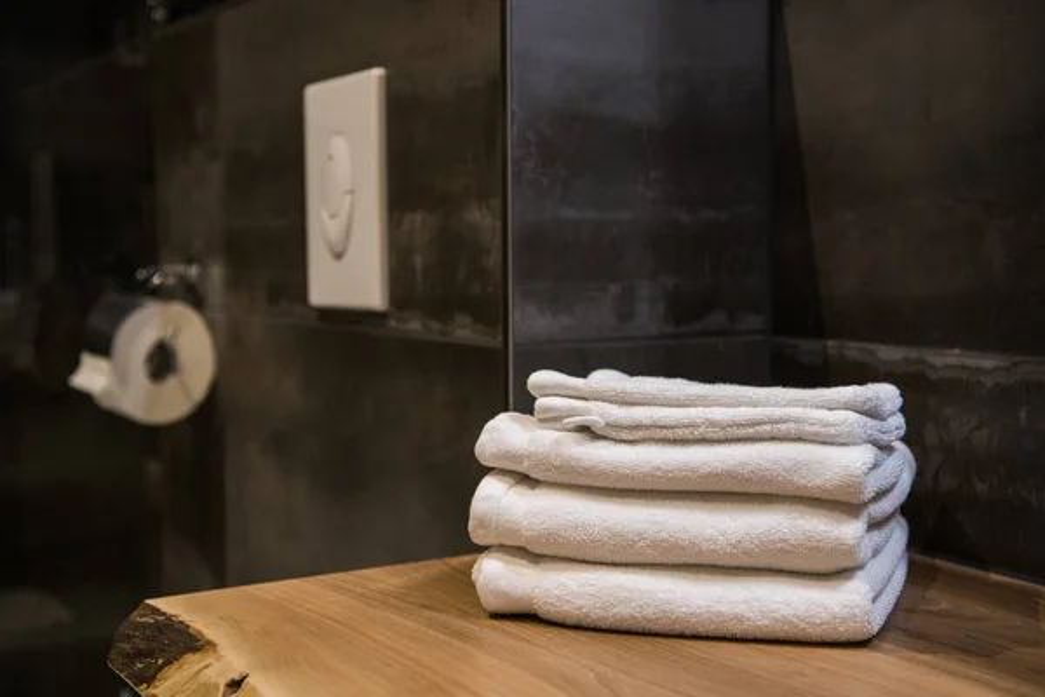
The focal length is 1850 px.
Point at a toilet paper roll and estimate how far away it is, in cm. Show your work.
Position in the image: (147, 359)
Endpoints: (87, 345), (213, 373)
Size in pixels = sqrt((213 - 87)**2 + (373 - 345)**2) = 129 px
Physical size ~ 13.4 cm
Distance = focal length * physical size / size in pixels = 1850 * 13.4 / 129 = 192.2 cm
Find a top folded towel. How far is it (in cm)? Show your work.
Position in the image: (714, 394)
Endpoints: (526, 384), (903, 401)
Size in pixels = sqrt((903 - 526)**2 + (401 - 384)**2) = 377 px
Physical size ~ 25.3 cm
Distance = focal length * physical size / size in pixels = 1850 * 25.3 / 377 = 124.2 cm
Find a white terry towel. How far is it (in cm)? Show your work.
Position in the image: (681, 527)
Endpoints: (472, 516), (890, 534)
Size in pixels = sqrt((890 - 472)**2 + (534 - 516)**2) = 418 px
Physical size ~ 27.2 cm
Distance = focal length * physical size / size in pixels = 1850 * 27.2 / 418 = 120.4 cm
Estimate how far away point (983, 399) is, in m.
1.35
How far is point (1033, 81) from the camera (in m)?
1.30
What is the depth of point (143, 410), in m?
1.94
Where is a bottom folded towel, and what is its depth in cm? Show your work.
Position in the image: (695, 595)
Endpoints: (476, 588), (894, 602)
Size in pixels = sqrt((894 - 476)**2 + (602 - 588)**2) = 418 px
Physical size ~ 27.1 cm
Distance = focal length * physical size / size in pixels = 1850 * 27.1 / 418 = 119.9 cm
